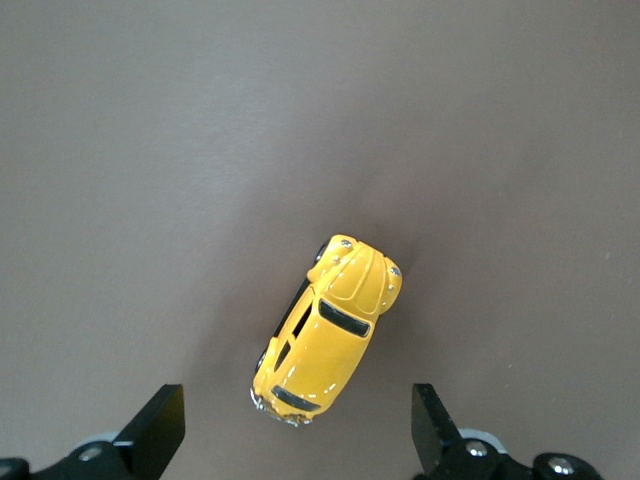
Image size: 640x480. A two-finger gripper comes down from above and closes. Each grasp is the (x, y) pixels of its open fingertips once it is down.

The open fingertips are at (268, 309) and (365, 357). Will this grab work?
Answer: Yes

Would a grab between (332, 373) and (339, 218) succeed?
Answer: No

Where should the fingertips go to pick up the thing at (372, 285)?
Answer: [[269, 307], [363, 359]]

